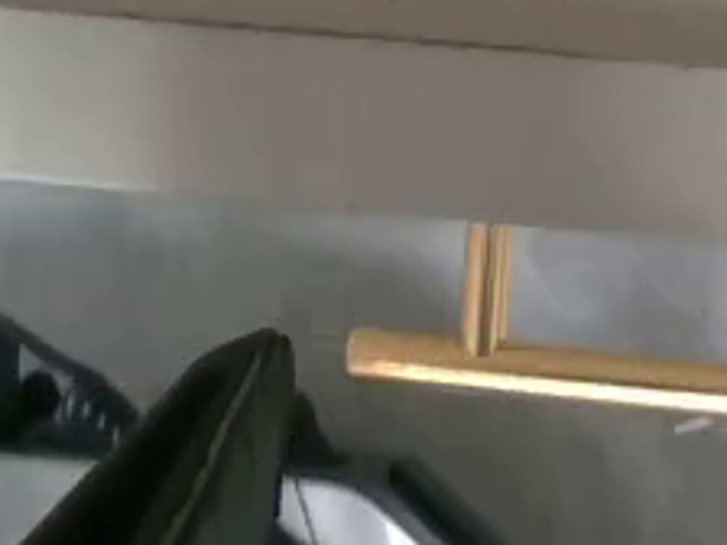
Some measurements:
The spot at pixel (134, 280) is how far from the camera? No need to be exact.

Approximately 74 cm.

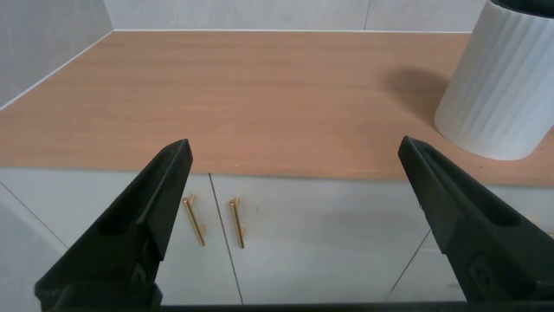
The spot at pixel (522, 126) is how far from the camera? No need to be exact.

Approximately 38 cm.

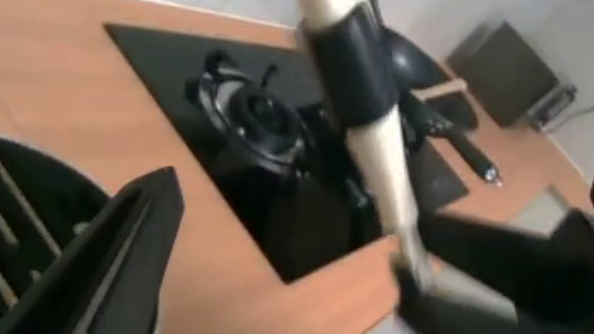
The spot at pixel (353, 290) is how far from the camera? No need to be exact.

Approximately 71 cm.

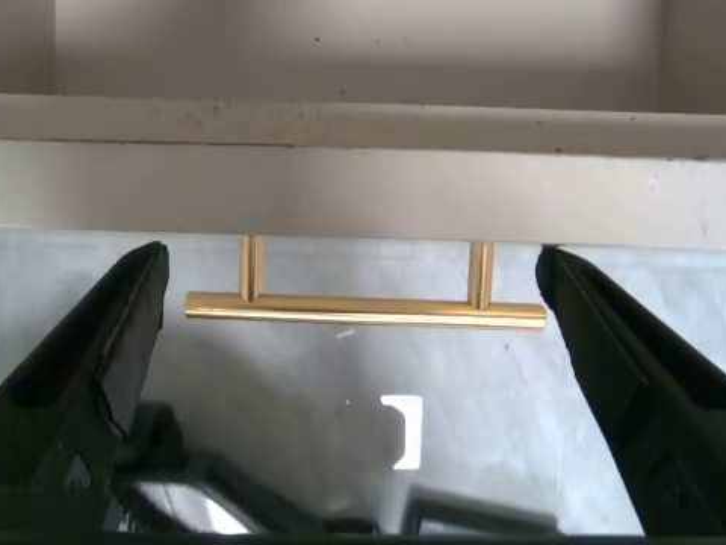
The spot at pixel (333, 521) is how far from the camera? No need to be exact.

Approximately 71 cm.

